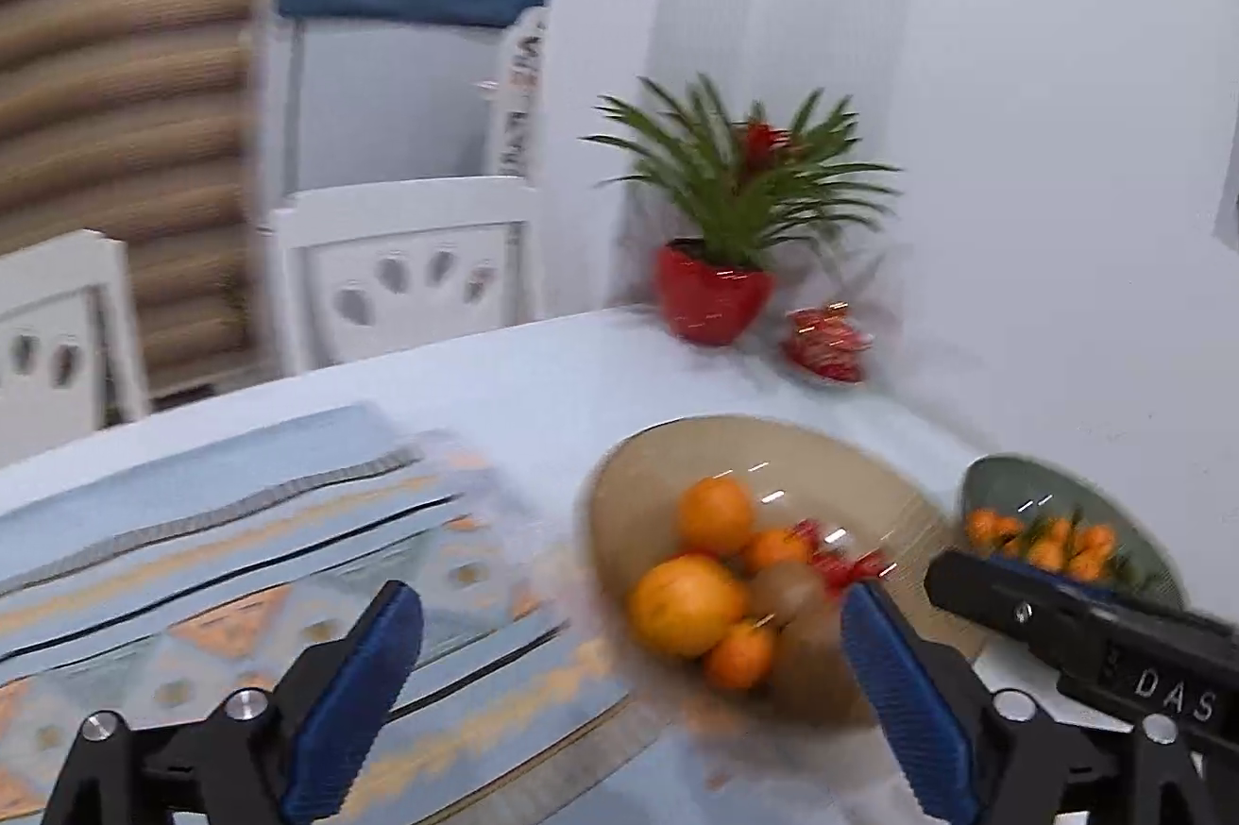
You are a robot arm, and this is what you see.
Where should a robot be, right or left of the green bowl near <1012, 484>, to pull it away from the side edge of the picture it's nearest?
left
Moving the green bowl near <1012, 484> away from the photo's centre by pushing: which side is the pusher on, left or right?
left
